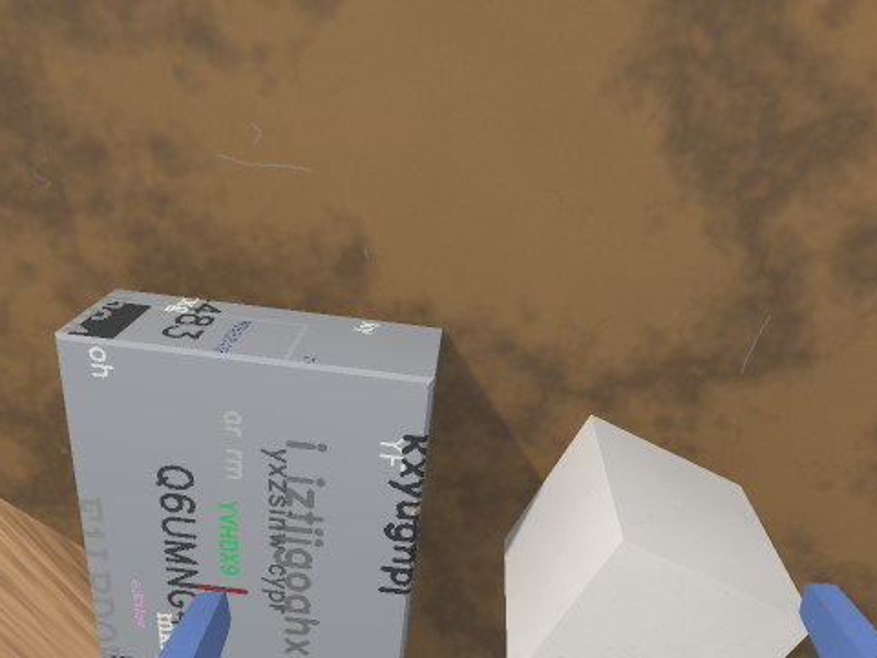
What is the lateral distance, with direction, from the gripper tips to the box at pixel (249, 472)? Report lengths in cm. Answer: Approximately 4.9cm left.
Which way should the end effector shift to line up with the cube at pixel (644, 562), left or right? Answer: Right for the cube at pixel (644, 562).
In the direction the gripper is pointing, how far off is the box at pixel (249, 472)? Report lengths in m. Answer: Estimated 0.021m.
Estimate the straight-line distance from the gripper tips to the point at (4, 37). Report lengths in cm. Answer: About 13.2cm.
